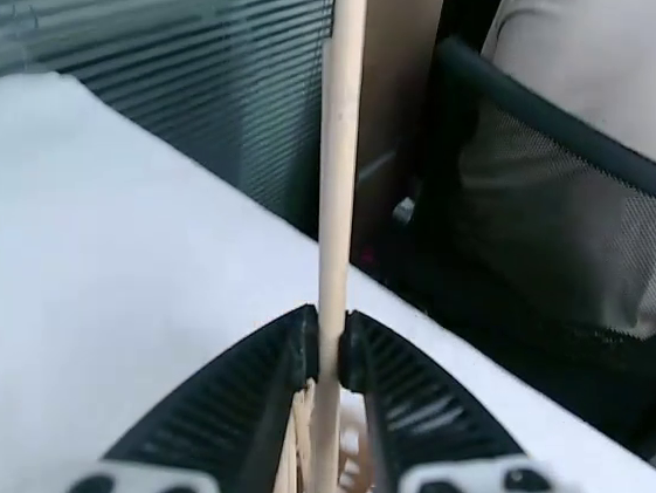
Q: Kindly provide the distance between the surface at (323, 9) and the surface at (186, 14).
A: 36.5 cm
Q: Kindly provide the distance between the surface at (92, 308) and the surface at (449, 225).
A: 45.6 cm
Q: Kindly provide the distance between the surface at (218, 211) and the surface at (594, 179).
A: 39.3 cm
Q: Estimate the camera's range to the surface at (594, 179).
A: 54.1 cm
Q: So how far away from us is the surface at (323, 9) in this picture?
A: 112.3 cm
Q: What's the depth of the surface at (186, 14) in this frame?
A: 86.3 cm
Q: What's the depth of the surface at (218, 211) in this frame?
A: 54.3 cm
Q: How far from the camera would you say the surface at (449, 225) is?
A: 71.3 cm
